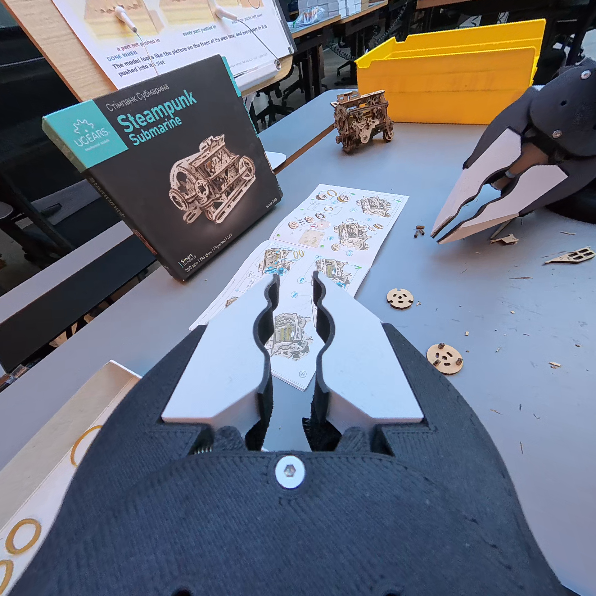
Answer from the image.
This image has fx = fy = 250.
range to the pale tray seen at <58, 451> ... 0.196m
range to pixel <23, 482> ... 0.180m
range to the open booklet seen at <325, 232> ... 0.322m
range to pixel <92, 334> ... 0.281m
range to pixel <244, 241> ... 0.346m
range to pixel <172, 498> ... 0.047m
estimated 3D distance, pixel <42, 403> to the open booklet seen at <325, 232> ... 0.343m
